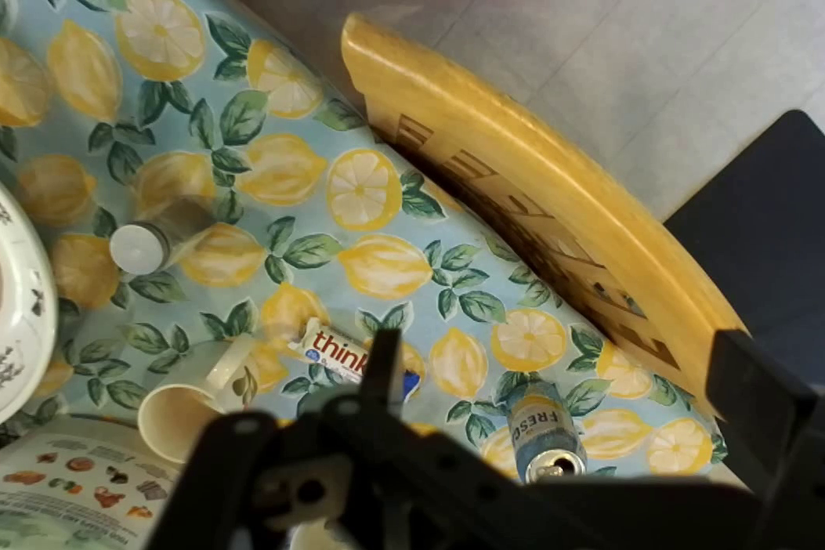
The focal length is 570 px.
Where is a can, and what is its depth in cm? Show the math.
Position in the image: (540, 424)
Edge pixels: (510, 436), (574, 424)
Apparent span = √((574 − 510)² + (436 − 424)²) = 65 px
Physical span ≈ 6.1 cm
Depth = focal length × physical span ÷ apparent span = 570 × 6.1 ÷ 65 = 53.5 cm
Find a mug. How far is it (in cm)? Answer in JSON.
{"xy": [193, 396], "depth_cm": 55.3}
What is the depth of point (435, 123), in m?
0.414
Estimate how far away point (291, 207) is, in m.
0.558
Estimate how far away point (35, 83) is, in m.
0.516
